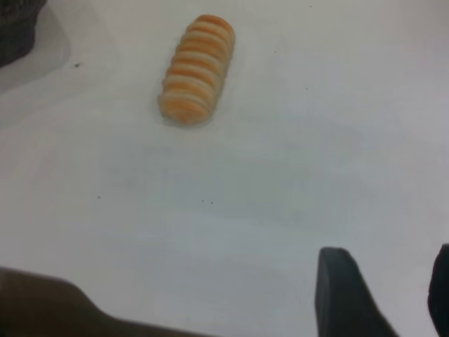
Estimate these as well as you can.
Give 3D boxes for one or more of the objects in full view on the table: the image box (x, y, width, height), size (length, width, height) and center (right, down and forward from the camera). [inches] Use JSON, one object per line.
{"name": "brown bread roll", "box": [159, 15, 76, 109], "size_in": [5.4, 2.4, 1.8], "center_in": [-1.1, -4.2, 19.2]}

